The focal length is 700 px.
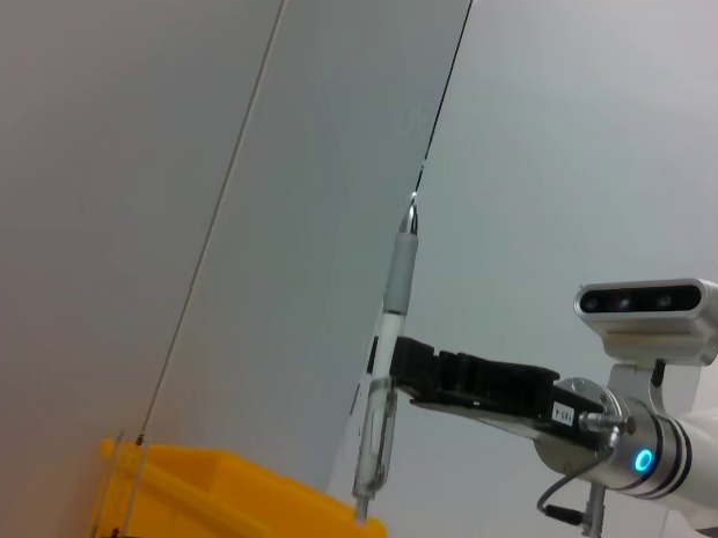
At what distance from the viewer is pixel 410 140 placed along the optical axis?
95.9cm

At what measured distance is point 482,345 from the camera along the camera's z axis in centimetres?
92.0

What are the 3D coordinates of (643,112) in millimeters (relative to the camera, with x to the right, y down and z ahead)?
(362, -200, 912)

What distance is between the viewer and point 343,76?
77.7cm

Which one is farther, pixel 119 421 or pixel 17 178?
pixel 119 421

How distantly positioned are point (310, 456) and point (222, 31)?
20.79 inches

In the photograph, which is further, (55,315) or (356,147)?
(356,147)

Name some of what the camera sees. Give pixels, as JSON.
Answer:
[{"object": "pen", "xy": [389, 317]}]

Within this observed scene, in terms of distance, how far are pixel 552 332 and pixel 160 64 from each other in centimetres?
57.8

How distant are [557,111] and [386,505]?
569 millimetres

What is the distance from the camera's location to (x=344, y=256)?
86.1cm

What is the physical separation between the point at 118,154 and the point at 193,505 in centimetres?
25.8

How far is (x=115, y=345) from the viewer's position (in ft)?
1.827

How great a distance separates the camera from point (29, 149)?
0.458 meters

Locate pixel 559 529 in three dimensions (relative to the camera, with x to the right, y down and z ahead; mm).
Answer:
(235, 306, 835)

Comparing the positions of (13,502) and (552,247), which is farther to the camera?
(552,247)

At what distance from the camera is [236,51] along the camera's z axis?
616 millimetres

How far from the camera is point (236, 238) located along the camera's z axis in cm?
66.6
